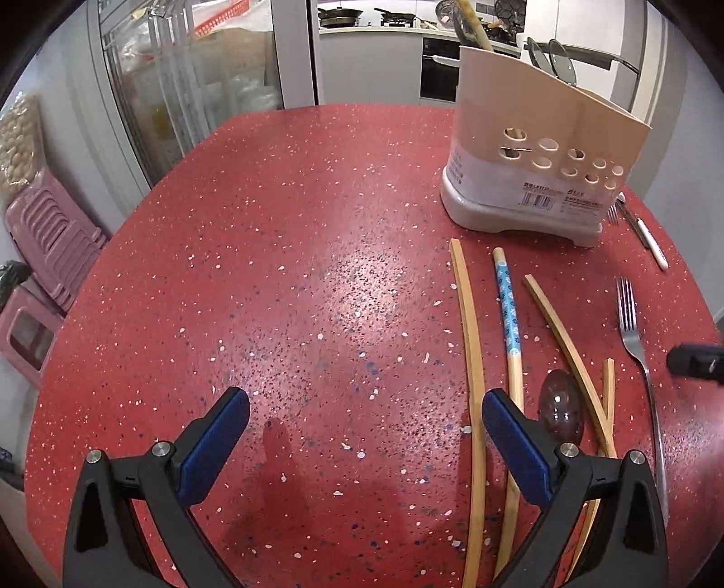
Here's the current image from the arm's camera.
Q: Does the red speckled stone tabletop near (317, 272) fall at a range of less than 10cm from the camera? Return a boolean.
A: False
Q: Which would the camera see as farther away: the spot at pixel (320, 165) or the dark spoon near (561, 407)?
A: The spot at pixel (320, 165) is the farther one.
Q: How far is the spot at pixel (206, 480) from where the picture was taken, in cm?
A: The spot at pixel (206, 480) sits about 6.5cm away.
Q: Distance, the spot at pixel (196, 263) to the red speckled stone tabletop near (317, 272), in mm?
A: 100mm or so.
